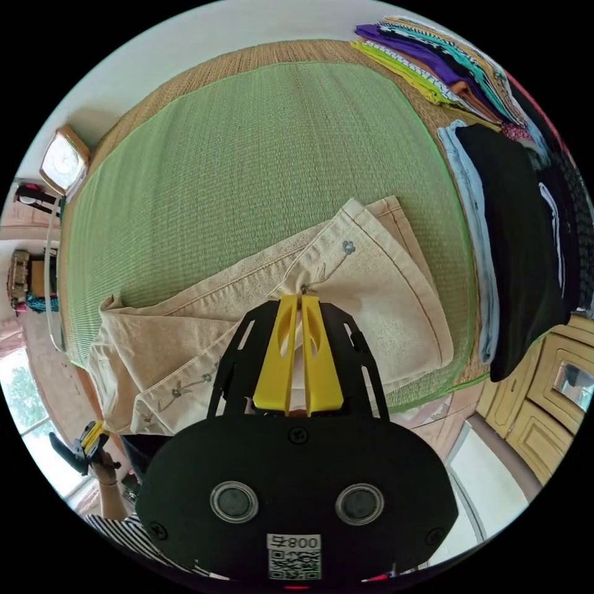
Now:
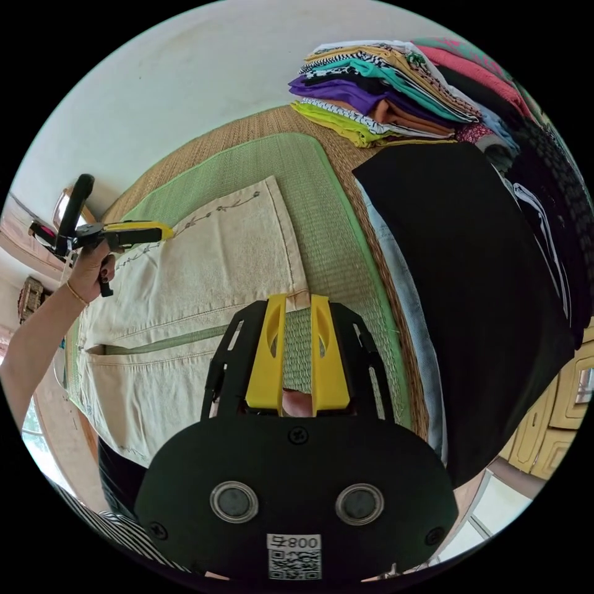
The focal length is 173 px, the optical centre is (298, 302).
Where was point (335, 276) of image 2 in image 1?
[439, 214]
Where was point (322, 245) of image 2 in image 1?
[427, 184]
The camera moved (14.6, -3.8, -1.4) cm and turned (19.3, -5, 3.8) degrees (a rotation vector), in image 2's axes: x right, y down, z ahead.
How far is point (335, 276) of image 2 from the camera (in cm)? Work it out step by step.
Match in image 1: (439, 214)
Lens distortion: too large to triangulate
Estimated depth ≈ 18.7 cm
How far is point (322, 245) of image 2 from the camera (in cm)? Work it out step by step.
Match in image 1: (427, 184)
Lens distortion: too large to triangulate
Estimated depth ≈ 19.9 cm
